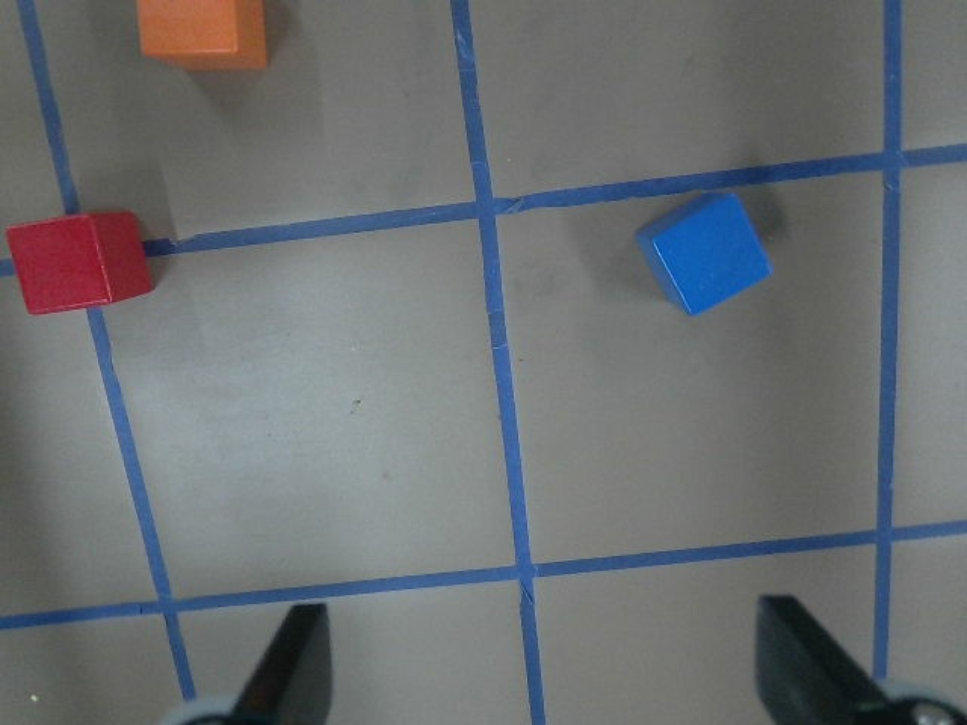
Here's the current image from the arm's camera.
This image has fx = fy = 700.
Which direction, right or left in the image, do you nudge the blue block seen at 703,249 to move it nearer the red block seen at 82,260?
left
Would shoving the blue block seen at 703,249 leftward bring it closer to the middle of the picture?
yes
